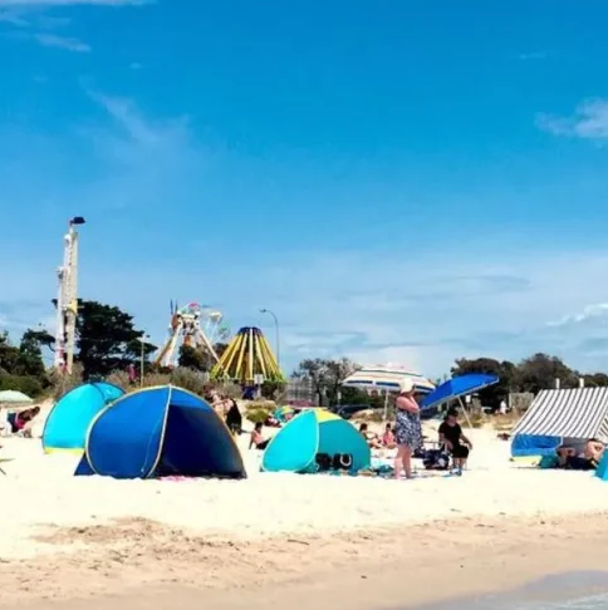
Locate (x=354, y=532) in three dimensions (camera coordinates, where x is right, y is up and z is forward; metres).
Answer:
(0.65, -2.87, 14.08)

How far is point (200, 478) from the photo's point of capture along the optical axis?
1735cm

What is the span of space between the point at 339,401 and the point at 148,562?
55908 mm

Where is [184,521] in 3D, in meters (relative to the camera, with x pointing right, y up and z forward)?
(-1.39, -2.56, 13.41)

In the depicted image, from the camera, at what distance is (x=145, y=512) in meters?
13.7

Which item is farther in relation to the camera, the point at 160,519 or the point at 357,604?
the point at 160,519

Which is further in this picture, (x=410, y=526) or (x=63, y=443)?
(x=63, y=443)

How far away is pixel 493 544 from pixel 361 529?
178 centimetres

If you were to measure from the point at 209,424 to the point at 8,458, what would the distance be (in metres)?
5.11

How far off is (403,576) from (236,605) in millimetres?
2547

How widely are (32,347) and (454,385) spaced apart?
167 ft

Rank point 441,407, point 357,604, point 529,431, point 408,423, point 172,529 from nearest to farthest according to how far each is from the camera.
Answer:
point 357,604 → point 172,529 → point 408,423 → point 529,431 → point 441,407

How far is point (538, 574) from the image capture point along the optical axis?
1268 centimetres

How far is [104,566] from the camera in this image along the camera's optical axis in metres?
10.8

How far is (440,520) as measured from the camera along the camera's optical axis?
1560cm

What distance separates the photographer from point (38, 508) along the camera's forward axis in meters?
13.4

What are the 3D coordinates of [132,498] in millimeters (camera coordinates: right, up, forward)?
(-2181, -2496, 14682)

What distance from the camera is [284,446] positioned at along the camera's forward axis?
20032mm

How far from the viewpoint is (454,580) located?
471 inches

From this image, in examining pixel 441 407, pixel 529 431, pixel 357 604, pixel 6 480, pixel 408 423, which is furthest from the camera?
pixel 441 407

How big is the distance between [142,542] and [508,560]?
447 cm

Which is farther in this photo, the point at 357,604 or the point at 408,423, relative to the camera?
the point at 408,423

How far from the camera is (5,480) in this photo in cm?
1660
